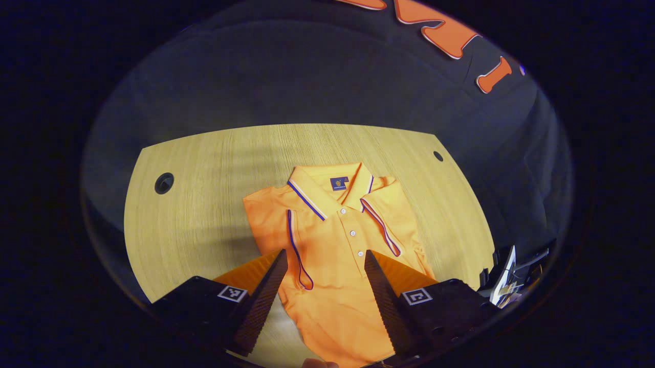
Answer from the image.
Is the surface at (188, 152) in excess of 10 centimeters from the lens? yes
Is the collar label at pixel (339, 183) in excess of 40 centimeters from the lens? no
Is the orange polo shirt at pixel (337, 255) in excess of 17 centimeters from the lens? yes
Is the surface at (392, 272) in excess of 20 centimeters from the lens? no
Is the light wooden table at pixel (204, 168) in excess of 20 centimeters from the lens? yes
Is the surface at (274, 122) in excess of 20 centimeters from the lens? yes
